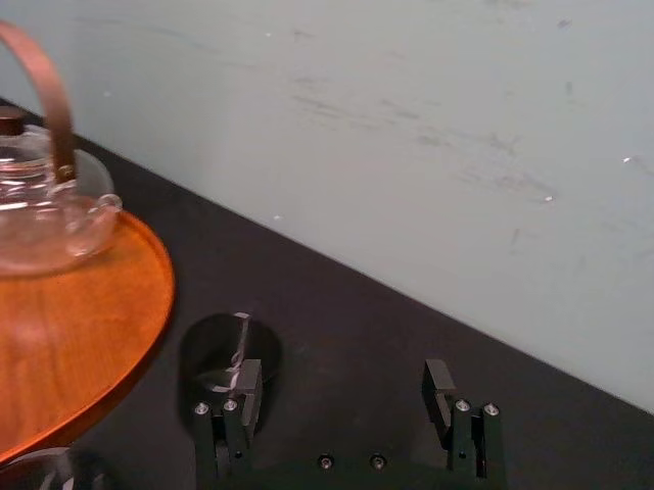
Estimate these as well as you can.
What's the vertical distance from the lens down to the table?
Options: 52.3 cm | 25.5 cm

25.5 cm

